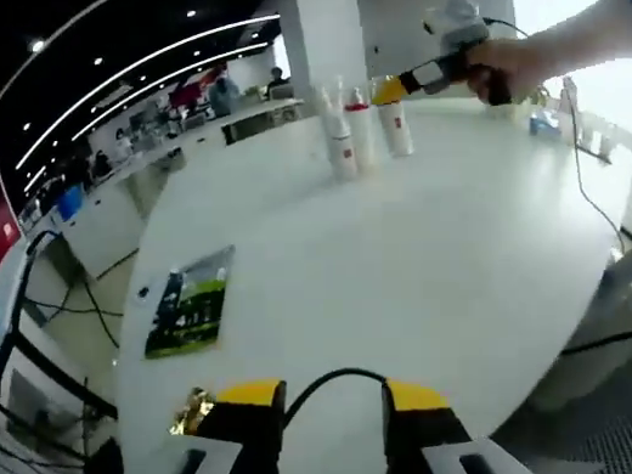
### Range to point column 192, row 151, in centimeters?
Approximately 207.2 centimeters.

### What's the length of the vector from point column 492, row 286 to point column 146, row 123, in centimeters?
~572.2 centimeters

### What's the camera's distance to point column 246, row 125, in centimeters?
278.9 centimeters from the camera.

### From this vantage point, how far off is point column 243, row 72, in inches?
Maybe 178.8 inches.

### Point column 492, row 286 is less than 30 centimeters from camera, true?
yes

